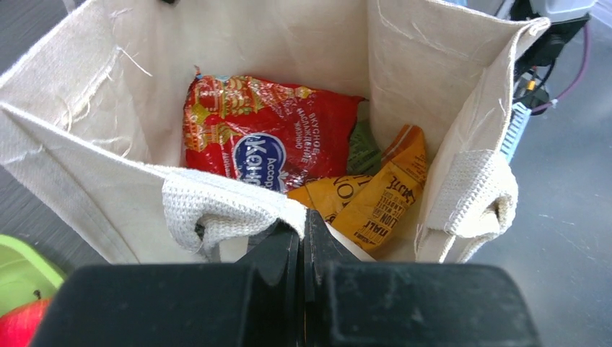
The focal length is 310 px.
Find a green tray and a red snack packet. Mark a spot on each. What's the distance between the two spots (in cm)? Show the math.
Green tray: at (28, 274), depth ≈ 33.9 cm
Red snack packet: at (266, 129), depth ≈ 35.9 cm
Offset across the image ≈ 30.6 cm
Depth offset = 35.9 − 33.9 = 2.0 cm
Total distance = √(offset across the image² + depth offset²) = √(30.6² + 2.0²) = 30.7 cm
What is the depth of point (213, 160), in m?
0.348
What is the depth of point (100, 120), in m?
0.234
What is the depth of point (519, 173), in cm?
48.2
